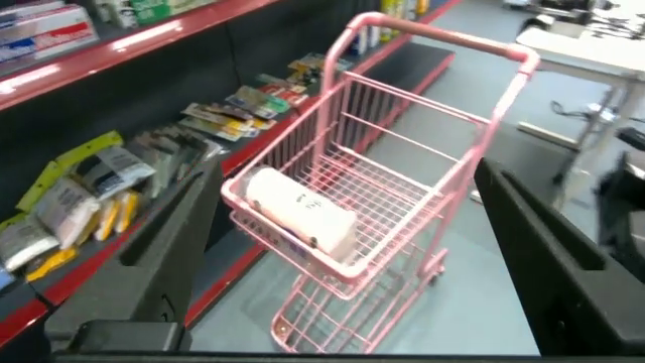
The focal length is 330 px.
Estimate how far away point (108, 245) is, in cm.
80.4
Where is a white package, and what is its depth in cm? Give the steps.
Position in the image: (301, 210)
Endpoints: (247, 179), (353, 241)
Size in pixels = √((353 - 247)² + (241 - 179)²) = 123 px
True size ≈ 21.4 cm
Depth = focal length · true size / size in pixels = 330 · 21.4 / 123 = 57.4 cm
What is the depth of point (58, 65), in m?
0.577
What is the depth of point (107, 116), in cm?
94.9
